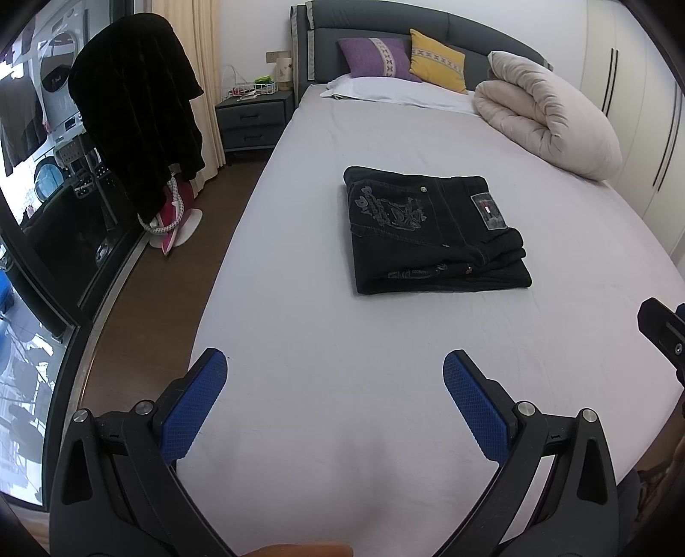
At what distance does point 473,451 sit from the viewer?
16.7 centimetres

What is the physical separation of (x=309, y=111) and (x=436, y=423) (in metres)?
1.08

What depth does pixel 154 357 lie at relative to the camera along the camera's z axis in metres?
0.89

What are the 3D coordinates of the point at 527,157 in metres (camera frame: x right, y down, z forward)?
(0.708, -0.456, 0.750)

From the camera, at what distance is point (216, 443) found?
170mm

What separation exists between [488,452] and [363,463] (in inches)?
5.25

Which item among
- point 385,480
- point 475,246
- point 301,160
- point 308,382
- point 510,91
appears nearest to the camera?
point 385,480

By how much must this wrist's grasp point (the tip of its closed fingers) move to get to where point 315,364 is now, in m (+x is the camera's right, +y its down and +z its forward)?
(-0.022, 0.041, 0.097)

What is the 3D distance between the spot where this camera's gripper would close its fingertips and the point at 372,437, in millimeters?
106

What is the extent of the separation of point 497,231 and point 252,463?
1.265 feet

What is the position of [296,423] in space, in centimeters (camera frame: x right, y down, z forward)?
(-3.5, 11.5, 19.0)

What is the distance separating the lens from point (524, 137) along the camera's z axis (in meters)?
0.85

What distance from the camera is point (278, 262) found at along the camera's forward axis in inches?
12.55

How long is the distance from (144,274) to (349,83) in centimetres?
155.5

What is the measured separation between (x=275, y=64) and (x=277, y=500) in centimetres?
239.3

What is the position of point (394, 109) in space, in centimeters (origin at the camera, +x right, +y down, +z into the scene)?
(24.3, -75.5, 101.1)

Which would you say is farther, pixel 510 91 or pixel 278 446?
pixel 510 91

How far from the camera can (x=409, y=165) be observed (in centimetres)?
53.6

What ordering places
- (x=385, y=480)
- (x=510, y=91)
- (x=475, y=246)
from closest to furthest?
1. (x=385, y=480)
2. (x=475, y=246)
3. (x=510, y=91)

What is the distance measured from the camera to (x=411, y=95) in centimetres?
119.7

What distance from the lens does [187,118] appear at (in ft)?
3.10

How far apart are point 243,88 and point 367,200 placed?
6.681 feet

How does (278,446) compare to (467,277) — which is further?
(467,277)

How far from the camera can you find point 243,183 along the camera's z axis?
172.0 cm

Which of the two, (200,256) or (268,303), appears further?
(200,256)

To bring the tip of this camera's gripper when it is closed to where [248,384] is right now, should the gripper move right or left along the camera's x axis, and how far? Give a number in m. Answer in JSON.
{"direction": "left", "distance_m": 0.080}

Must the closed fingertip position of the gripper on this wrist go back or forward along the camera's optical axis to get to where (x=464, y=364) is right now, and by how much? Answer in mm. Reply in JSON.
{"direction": "back", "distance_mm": 33}
